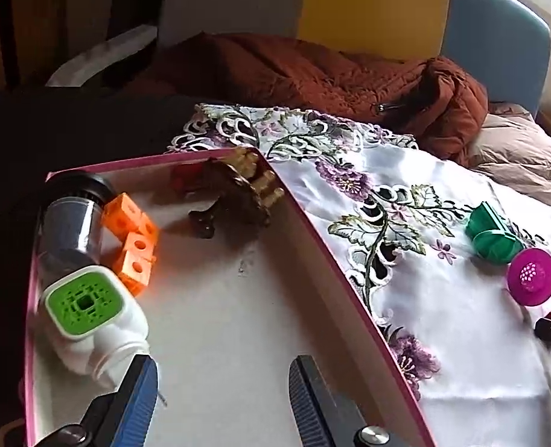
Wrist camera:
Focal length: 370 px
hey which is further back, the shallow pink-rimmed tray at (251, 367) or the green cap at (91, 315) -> the shallow pink-rimmed tray
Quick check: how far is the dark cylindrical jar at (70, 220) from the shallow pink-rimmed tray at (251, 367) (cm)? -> 14.4 centimeters
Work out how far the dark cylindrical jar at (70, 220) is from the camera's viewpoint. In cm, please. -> 20.9 centimeters
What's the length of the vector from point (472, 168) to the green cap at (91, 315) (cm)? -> 71.7 centimeters
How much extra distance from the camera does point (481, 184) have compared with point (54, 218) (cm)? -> 25.5 centimeters
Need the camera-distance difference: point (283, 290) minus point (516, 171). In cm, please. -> -36.1 centimeters
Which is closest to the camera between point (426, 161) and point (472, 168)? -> point (426, 161)
